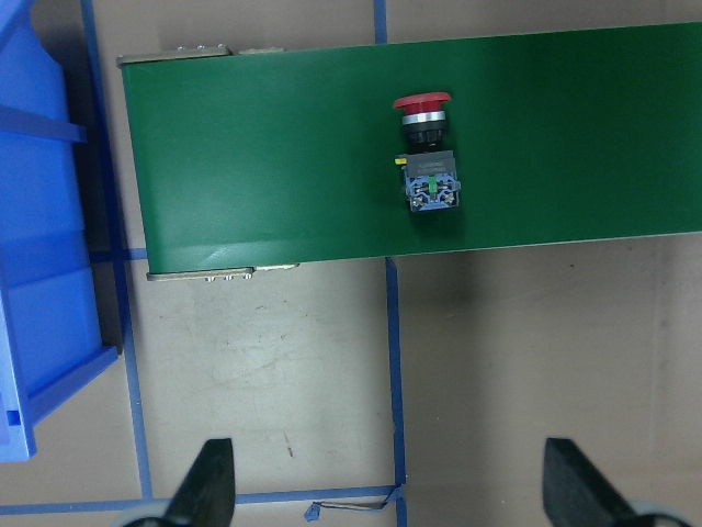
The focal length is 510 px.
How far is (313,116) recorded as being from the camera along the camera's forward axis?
1.200 ft

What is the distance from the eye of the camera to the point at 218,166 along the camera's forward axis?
0.370 metres

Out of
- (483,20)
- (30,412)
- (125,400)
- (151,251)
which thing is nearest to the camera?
(30,412)

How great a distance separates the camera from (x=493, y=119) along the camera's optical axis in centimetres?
36.7

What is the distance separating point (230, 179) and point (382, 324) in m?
0.186

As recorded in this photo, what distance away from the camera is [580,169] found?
1.221 ft

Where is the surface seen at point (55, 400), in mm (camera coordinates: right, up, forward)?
(-212, -96, 361)

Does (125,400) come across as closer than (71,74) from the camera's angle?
No

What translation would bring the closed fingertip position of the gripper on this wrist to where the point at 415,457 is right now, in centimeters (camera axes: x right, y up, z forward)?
(4.5, -12.3, 31.9)

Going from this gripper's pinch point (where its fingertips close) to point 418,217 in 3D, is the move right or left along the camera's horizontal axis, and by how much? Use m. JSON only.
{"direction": "right", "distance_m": 0.035}

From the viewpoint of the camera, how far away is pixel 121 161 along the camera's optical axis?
0.435 meters

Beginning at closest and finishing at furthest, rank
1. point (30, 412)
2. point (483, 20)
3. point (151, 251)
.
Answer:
point (30, 412)
point (151, 251)
point (483, 20)

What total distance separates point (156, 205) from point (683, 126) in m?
0.389

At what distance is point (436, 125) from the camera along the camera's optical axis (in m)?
0.358

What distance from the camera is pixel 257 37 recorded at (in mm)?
422

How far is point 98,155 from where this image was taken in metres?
0.434

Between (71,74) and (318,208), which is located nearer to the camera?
(318,208)

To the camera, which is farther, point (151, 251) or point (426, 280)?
point (426, 280)

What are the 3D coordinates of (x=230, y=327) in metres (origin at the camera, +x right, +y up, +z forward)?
(-0.111, -0.056, 0.458)

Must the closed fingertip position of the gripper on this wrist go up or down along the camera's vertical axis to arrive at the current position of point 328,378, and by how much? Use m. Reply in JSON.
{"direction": "down", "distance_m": 0.046}

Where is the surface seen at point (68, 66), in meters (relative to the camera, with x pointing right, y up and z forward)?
(-0.238, 0.166, 0.423)

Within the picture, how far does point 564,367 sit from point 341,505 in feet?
0.807

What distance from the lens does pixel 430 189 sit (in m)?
0.349

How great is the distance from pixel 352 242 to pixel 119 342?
0.242 meters

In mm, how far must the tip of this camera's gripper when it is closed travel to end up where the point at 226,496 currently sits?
52

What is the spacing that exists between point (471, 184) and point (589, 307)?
0.182 metres

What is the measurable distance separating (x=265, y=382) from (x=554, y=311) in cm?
27.0
